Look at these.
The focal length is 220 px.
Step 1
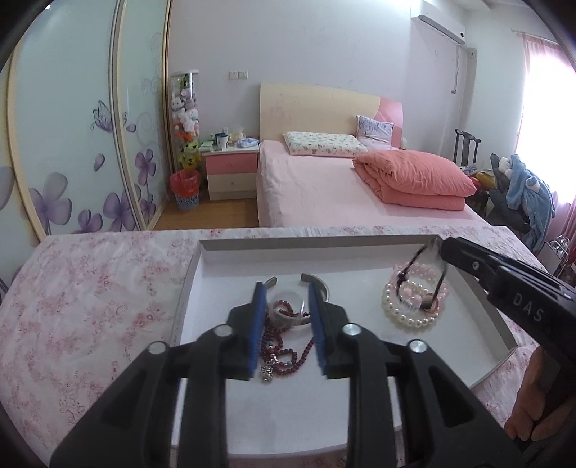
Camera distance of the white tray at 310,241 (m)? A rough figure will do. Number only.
0.25
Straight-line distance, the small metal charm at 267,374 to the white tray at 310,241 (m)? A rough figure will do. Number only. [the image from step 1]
0.15
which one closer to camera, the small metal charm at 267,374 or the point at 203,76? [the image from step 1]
small metal charm at 267,374
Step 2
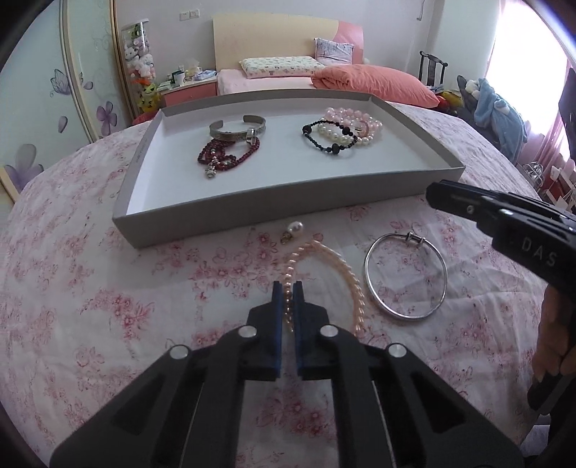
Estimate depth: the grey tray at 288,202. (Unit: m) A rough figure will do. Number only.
0.15
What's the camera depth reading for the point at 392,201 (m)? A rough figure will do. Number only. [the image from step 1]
1.08
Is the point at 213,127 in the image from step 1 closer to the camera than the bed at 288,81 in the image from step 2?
Nope
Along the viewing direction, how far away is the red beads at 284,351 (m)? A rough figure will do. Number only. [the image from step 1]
0.17
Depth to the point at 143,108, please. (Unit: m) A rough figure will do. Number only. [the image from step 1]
1.19
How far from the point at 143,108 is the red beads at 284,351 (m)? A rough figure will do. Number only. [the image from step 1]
1.80
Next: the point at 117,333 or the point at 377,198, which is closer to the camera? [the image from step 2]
point at 117,333
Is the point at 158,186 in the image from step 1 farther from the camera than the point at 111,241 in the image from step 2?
Yep
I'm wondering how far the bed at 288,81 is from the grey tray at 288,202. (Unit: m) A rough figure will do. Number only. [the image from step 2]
1.56
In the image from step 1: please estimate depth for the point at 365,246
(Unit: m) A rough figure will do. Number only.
0.27
